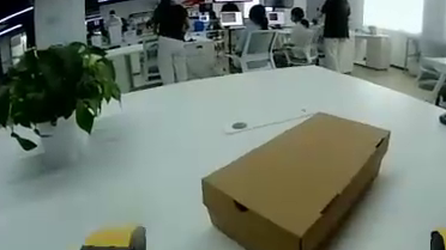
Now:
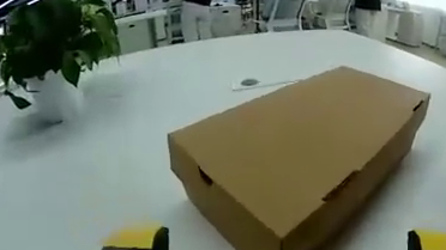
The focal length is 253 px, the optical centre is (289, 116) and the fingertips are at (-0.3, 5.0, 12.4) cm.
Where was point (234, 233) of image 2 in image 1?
[259, 244]
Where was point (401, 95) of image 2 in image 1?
[368, 134]
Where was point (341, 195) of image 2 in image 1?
[330, 210]
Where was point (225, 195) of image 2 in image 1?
[257, 216]
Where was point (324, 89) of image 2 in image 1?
[309, 135]
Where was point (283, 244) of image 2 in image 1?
[302, 242]
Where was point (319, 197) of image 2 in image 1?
[318, 211]
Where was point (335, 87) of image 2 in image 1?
[317, 132]
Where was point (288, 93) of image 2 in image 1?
[282, 141]
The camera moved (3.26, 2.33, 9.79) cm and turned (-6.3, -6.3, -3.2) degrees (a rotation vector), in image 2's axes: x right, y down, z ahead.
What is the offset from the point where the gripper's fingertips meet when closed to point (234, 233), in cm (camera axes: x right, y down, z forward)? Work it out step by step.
Match in image 1: (259, 244)
Lens distortion: large, but it has little effect on this depth
With the camera's turn undone = (259, 244) rotated by (6.3, 6.3, 3.2) degrees = (282, 209)
Disparity in x = 282 - 234 = 48 px
Pixels from centre = 282 - 289 = -7 px
Depth = (focal length × move right - pixels from centre × move ahead) / disparity = (253 × 3.26 - (-7) × 9.79) / 48 = (824.78 - (-68.53)) / 48 = 893.31 / 48 = 18.6 cm
Right of the camera ≈ -4.5 cm
Down from the camera ≈ 9.6 cm
From the fingertips = (right, down, depth) - fingertips = (-4.5, 9.6, 18.6) - (-0.3, 5.0, 12.4) = (-4.2, 4.6, 6.2) cm
Would the fingertips close on that exact spot? no
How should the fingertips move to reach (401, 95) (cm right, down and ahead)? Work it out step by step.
Match in image 1: (368, 134)
Lens distortion: too large to triangulate
Depth by eye ≈ 30.8 cm
Right of the camera ≈ 14.6 cm
Down from the camera ≈ -2.8 cm
From the fingertips = (right, down, depth) - fingertips = (14.6, -2.8, 30.8) - (-0.3, 5.0, 12.4) = (14.9, -7.8, 18.4) cm
Would the fingertips close on that exact spot? no
